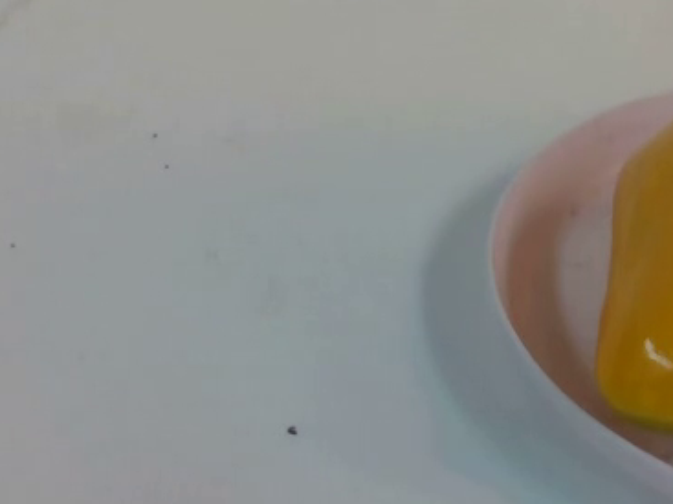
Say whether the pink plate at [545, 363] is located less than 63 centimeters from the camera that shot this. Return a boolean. true
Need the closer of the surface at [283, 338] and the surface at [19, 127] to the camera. surface at [283, 338]
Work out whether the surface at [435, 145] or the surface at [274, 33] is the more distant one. surface at [274, 33]
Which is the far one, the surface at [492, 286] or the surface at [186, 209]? surface at [186, 209]
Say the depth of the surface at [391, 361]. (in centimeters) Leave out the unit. 30.1
